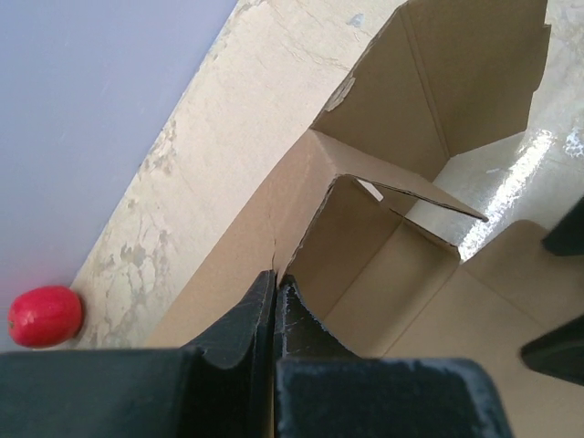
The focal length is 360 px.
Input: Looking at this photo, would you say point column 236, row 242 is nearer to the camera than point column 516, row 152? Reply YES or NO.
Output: YES
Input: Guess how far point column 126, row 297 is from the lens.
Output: 44.0 cm
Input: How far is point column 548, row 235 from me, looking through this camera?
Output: 20.8 cm
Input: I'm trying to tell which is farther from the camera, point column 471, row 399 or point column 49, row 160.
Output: Point column 49, row 160
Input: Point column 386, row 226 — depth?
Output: 30.1 cm
